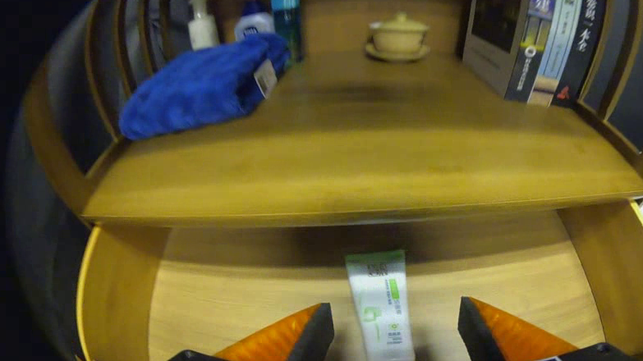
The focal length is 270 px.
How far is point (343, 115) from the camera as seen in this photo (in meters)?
0.231

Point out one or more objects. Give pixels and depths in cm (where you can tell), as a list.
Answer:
- blue cap (252, 7)
- folded blue towel (198, 90): 22.6 cm
- saucer (397, 57): 32.0 cm
- blue bottle (287, 20): 31.6 cm
- white pump bottle (203, 24)
- desk (370, 167): 17.2 cm

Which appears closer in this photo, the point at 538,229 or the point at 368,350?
the point at 368,350

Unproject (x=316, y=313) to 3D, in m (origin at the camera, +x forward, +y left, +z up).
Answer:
(0.133, 0.007, -0.084)

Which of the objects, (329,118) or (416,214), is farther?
(329,118)

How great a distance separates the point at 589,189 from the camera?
0.123 m

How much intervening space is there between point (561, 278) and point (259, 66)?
16.09 inches

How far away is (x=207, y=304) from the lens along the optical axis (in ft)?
0.763

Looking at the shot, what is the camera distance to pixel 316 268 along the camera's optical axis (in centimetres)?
24.5

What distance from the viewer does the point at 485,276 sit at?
0.200 meters

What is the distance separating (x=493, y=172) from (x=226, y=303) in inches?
10.60

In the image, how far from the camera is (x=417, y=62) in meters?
0.340

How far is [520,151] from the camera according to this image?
164mm

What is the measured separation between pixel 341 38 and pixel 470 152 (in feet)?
1.105

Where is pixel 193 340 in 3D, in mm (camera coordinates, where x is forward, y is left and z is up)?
(203, 146, -172)

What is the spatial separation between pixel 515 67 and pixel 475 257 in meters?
0.232

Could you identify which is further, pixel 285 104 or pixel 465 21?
pixel 465 21

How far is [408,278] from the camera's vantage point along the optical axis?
0.713 ft
